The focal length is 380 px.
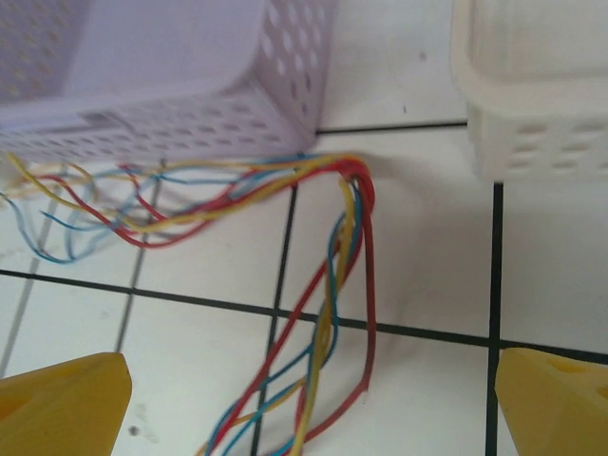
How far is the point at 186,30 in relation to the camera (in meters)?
0.271

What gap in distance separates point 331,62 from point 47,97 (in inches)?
9.21

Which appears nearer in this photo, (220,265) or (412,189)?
(412,189)

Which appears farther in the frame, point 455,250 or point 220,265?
point 220,265

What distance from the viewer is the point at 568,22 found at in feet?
0.558

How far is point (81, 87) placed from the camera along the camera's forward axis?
30.1 centimetres

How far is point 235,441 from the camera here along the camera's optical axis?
7.06 inches

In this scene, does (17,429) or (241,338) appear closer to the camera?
(17,429)

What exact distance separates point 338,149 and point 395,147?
0.099 feet

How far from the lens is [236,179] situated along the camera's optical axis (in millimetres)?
222

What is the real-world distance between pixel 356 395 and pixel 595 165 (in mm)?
130

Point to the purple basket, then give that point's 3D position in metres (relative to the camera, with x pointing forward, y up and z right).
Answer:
[190, 114], at (0.173, 0.054, -0.052)

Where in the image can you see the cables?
[355,191]

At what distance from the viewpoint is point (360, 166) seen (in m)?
0.188

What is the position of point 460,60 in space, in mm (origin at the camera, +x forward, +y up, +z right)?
(100, 46, 42)

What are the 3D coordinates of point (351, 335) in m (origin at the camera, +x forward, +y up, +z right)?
(0.173, -0.048, 0.022)

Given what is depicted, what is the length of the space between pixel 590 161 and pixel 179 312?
20.3 cm

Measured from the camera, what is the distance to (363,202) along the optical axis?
0.585 feet

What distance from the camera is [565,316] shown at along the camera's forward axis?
14.4 cm
